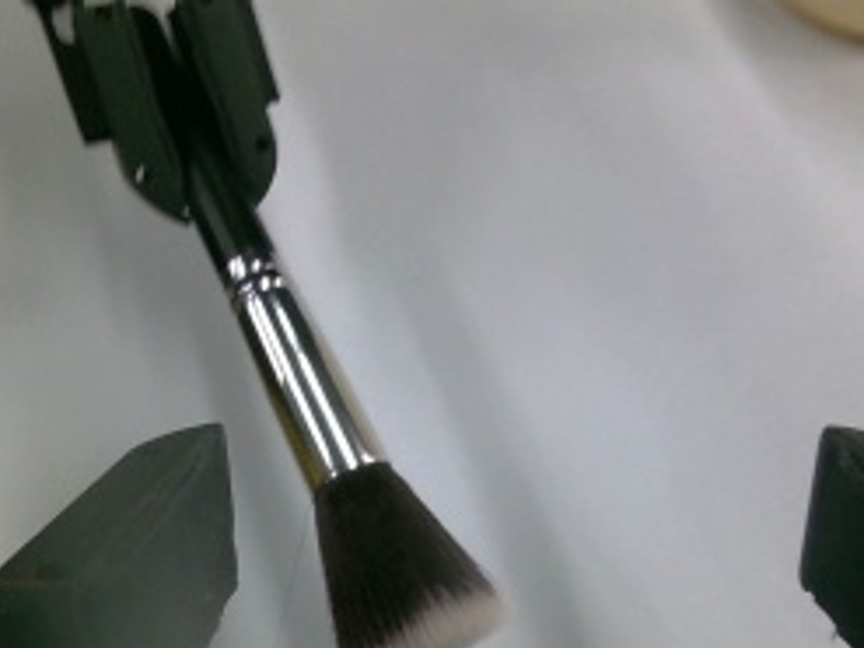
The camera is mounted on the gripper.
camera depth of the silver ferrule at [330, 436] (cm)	12
